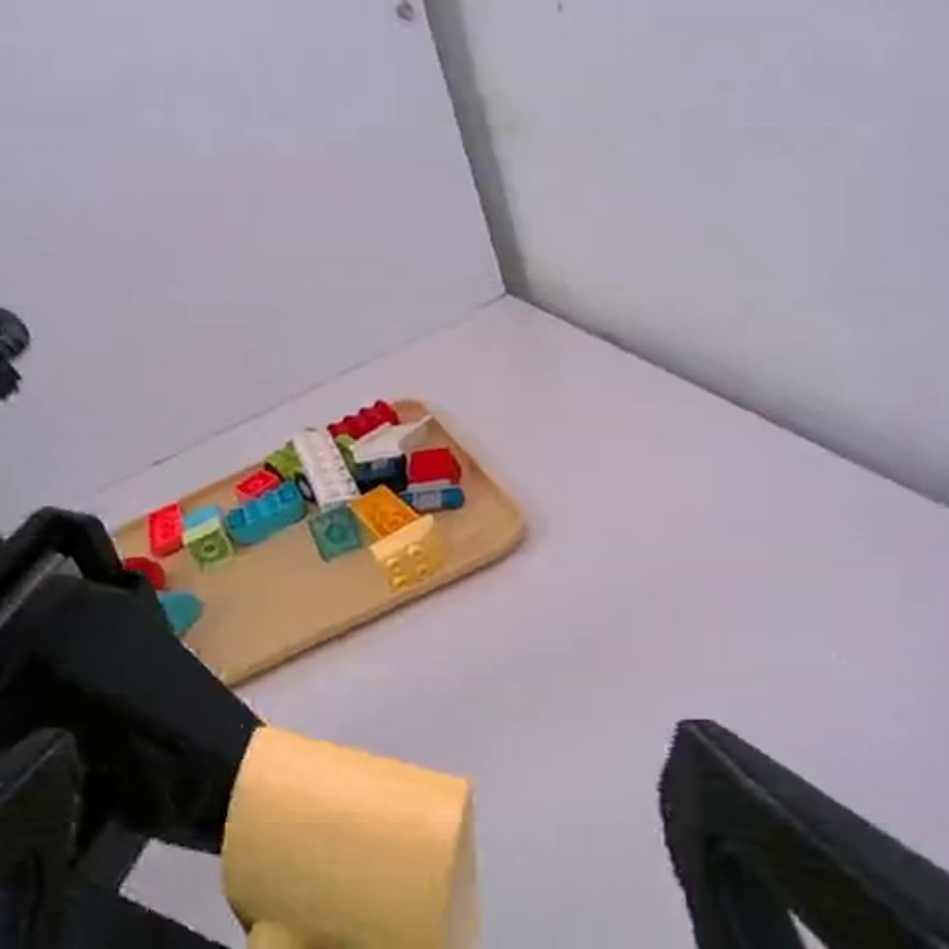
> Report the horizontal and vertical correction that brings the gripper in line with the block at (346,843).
The horizontal and vertical correction to target the block at (346,843) is 4 mm to the left and 13 mm down.
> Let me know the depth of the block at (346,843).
In this image, the depth of the block at (346,843) is roughly 100 mm.
